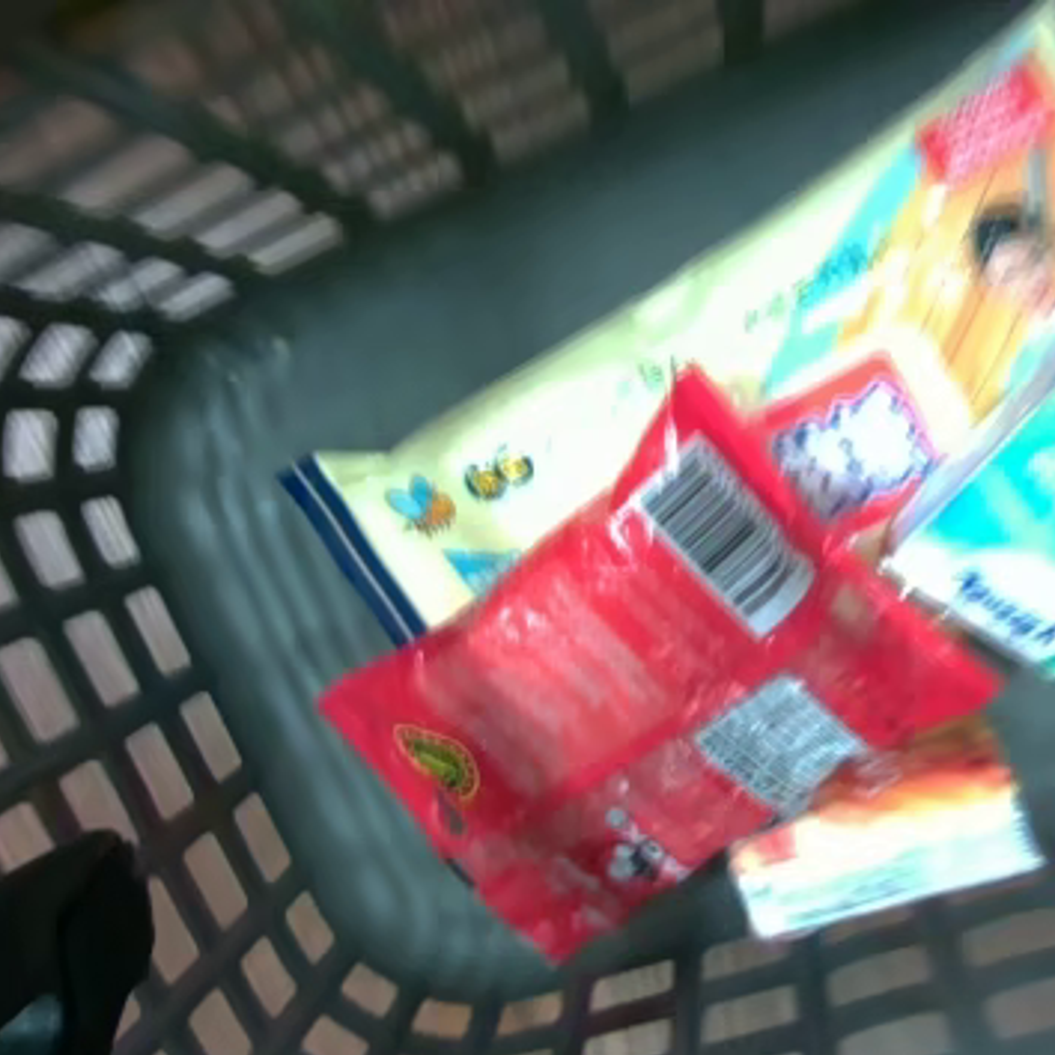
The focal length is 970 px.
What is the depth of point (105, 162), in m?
0.18
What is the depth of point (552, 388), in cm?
24.2
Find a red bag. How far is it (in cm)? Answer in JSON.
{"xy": [692, 657], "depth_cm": 23.1}
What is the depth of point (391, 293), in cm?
28.1
